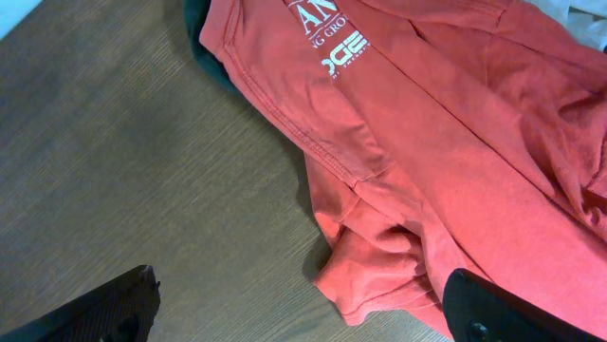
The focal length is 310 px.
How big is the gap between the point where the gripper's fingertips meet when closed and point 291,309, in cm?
22.5

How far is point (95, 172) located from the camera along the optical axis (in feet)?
1.012

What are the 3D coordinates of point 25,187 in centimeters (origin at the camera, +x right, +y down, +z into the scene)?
(-28.3, 1.8, 31.2)

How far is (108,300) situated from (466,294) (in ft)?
0.299

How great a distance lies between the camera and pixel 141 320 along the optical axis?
0.086m

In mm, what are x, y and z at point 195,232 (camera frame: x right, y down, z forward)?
(-103, 61, 302)

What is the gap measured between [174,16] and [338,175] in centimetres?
23.0

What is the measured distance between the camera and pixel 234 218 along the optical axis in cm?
30.0

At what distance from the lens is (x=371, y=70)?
0.251 meters

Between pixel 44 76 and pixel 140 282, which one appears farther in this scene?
pixel 44 76

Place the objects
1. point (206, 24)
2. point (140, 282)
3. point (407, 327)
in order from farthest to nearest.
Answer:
point (407, 327)
point (206, 24)
point (140, 282)

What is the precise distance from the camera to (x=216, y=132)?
0.302 metres

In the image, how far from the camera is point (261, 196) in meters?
0.299

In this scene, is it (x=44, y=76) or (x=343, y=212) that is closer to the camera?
(x=343, y=212)

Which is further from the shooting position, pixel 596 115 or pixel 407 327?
pixel 407 327

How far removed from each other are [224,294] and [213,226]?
6.8 cm

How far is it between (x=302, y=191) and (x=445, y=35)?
18.5 centimetres

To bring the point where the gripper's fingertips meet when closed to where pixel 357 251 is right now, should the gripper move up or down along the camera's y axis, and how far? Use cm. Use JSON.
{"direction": "down", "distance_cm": 3.6}

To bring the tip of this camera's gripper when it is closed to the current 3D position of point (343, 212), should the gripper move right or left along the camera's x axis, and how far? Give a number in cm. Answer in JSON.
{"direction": "right", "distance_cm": 3.5}

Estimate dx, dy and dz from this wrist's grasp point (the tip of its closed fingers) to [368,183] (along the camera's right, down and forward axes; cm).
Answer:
(5.4, -2.4, 15.0)

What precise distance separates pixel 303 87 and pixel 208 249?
0.591 feet

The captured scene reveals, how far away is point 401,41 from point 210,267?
0.269m

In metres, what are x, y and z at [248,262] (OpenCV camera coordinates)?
(-0.050, 0.090, 0.299)

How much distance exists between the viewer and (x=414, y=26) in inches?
10.30

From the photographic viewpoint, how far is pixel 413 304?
275 mm

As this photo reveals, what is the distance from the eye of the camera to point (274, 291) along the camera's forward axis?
0.298 meters

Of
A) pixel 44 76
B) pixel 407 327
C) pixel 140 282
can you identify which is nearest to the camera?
pixel 140 282
